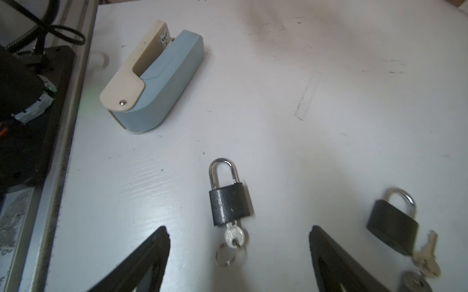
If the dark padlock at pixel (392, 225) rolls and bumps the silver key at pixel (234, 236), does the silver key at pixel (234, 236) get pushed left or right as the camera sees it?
left

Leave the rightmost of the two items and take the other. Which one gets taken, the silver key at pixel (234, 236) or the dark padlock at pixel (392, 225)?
the silver key

